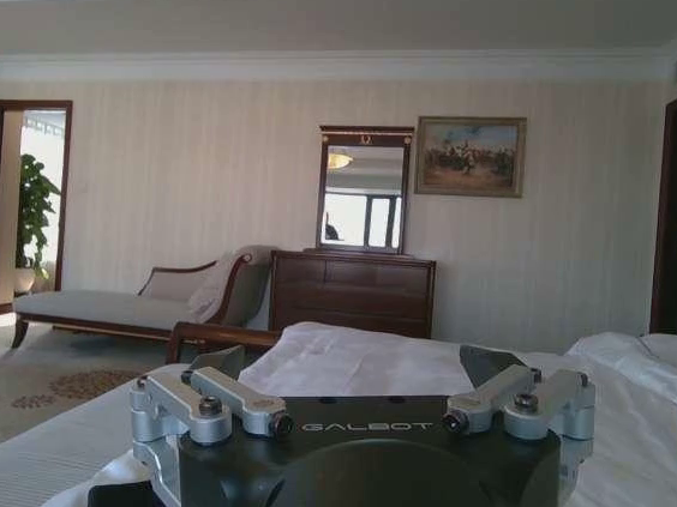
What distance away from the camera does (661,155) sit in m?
3.350

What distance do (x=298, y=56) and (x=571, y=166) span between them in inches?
89.63

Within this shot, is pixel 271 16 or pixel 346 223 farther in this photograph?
pixel 346 223

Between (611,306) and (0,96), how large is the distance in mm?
5476

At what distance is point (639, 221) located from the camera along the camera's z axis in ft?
11.213

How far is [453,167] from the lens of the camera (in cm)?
362.3

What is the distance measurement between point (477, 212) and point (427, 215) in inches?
14.44

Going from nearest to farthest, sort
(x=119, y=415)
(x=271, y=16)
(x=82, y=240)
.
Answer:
(x=119, y=415) < (x=271, y=16) < (x=82, y=240)

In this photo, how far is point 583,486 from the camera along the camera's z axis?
2.354ft

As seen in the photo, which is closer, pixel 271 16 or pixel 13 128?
pixel 271 16

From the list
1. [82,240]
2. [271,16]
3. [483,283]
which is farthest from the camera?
[82,240]

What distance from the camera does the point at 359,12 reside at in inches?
120.42

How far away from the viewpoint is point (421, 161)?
144.01 inches

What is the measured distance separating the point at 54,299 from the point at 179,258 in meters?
0.977

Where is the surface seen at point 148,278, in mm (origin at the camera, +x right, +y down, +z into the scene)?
(-1635, 217, 4021)

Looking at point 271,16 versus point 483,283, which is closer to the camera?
point 271,16

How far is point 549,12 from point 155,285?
349.4 centimetres

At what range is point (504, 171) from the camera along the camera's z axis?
356.3 cm

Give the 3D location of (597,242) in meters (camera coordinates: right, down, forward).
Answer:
(1.880, -0.079, 3.466)

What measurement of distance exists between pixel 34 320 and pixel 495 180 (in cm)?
358.6

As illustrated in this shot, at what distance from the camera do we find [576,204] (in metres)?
3.489

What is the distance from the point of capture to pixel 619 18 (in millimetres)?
2979

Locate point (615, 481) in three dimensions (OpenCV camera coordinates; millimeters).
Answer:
(428, 353, 740)
